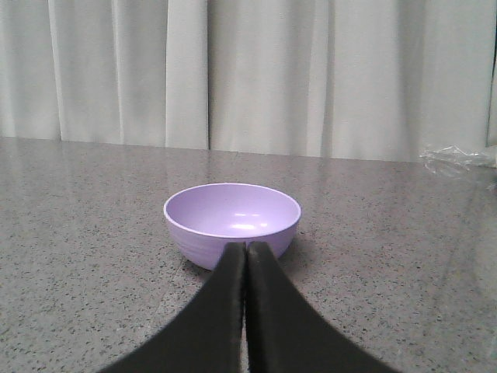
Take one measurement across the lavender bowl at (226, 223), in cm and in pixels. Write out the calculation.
Actual size ≈ 12.5 cm
Edge pixels: (170, 234), (300, 209)
Size in pixels = √((300 − 170)² + (234 − 209)²) = 132 px
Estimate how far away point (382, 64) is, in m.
0.73
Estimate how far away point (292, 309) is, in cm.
7.9
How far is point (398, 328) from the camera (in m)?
0.30
